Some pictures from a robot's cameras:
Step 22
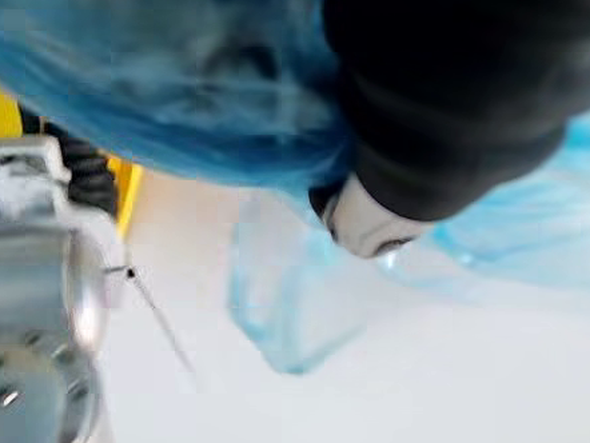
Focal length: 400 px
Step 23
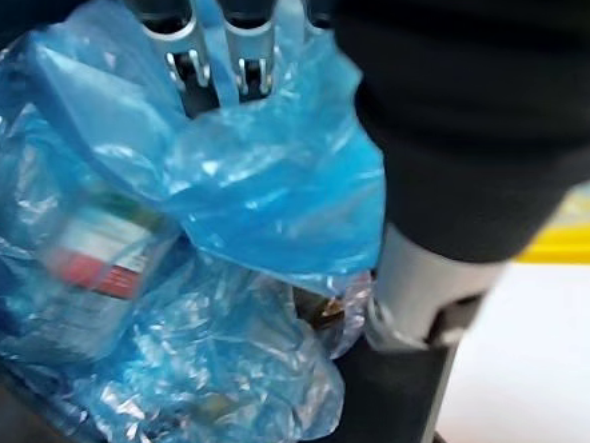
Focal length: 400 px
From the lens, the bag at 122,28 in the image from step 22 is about 9.1 cm away.
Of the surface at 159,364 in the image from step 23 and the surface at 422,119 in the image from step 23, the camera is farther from the surface at 159,364 in the image from step 23.
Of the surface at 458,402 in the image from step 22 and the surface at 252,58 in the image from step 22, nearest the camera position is the surface at 252,58 in the image from step 22.
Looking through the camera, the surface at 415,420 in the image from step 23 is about 26.0 cm away.
